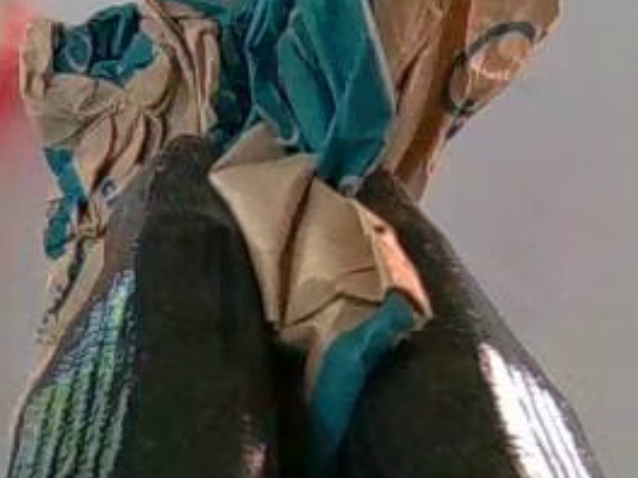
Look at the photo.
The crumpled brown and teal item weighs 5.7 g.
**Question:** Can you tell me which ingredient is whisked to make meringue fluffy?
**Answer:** Egg whites

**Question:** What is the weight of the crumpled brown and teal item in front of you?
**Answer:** 5.7 g

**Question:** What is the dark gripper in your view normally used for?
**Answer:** Grasping and holding objects

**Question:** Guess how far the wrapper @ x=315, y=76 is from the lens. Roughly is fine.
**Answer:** about 8cm

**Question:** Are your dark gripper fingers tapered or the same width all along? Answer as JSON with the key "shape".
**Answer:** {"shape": "tapered"}

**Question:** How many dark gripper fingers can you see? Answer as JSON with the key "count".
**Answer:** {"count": 2}

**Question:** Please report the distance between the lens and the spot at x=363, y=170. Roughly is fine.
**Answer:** about 8cm

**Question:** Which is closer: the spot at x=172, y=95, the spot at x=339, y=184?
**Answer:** the spot at x=339, y=184

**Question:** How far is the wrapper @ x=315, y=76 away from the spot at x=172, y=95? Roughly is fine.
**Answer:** about 4cm

